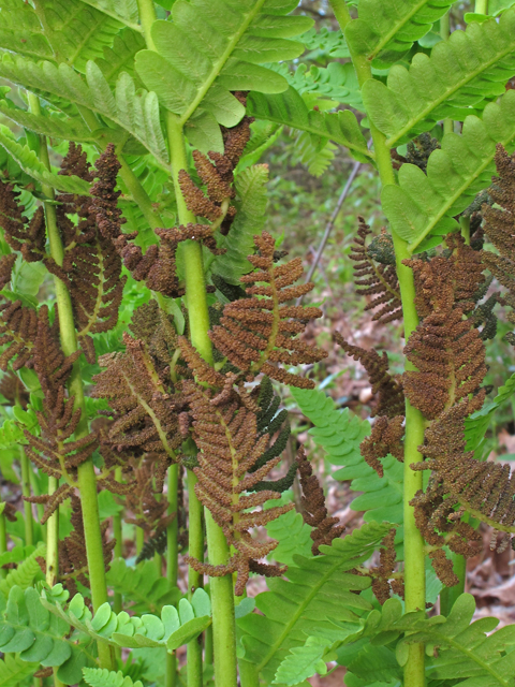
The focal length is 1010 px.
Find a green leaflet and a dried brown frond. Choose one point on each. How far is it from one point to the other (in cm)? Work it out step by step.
Green leaflet: pixel (135, 626), depth ≈ 32.2 cm
Dried brown frond: pixel (232, 479), depth ≈ 30.5 cm
Difference across the image ≈ 5.8 cm
Depth difference = 32.2 − 30.5 = 1.7 cm
Total distance = √(difference across the image² + depth difference²) = √(5.8² + 1.7²) = 6.0 cm
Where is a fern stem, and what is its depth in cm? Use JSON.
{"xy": [79, 403], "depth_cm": 37.5}
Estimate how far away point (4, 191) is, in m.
0.37
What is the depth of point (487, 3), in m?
0.39
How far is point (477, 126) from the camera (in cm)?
31.1
